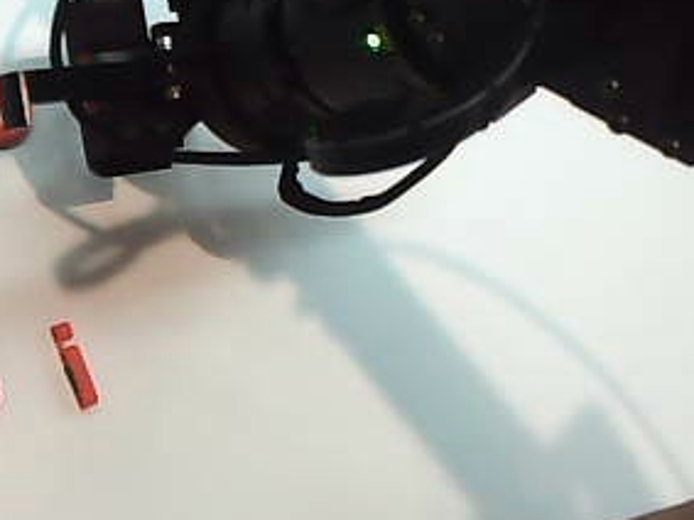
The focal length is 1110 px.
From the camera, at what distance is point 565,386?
1.695 ft

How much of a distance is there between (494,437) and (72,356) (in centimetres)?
18.6

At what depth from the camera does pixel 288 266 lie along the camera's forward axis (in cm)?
46.9

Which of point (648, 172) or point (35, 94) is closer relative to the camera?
point (35, 94)

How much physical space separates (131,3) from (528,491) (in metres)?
0.269

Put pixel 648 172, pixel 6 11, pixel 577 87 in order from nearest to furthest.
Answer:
pixel 577 87
pixel 6 11
pixel 648 172

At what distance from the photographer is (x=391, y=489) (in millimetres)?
464

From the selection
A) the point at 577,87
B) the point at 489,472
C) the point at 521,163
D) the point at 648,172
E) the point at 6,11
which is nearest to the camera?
the point at 577,87

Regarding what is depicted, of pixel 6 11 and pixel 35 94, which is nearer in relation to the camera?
pixel 35 94

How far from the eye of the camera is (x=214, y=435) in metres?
0.436

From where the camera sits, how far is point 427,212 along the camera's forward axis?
1.667 feet

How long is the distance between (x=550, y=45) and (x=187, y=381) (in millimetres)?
251

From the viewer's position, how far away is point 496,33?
9.28 inches

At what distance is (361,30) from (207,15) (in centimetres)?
9.0

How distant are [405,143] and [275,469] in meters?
0.196

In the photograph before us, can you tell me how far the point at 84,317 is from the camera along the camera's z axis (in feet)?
1.395

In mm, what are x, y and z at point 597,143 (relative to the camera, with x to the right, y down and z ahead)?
(127, -59, 564)

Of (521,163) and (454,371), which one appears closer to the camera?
(454,371)

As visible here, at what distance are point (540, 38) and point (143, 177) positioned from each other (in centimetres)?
25.4

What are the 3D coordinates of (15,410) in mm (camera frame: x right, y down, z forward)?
(-119, 54, 406)

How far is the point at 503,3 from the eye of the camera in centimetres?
23.1

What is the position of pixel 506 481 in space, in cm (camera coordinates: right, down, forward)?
(6.8, 9.4, 48.9)

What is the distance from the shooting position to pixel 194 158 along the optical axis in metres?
0.386
